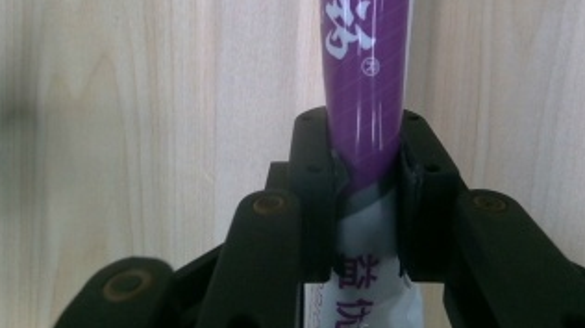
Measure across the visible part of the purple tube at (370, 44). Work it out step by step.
Real size ~ 1.6 cm
Endpoints: (324, 44), (406, 44)
Size in pixels = 406 - 324 = 82 px
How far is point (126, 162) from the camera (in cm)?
16.9
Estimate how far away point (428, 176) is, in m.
0.08
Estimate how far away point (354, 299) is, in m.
0.09
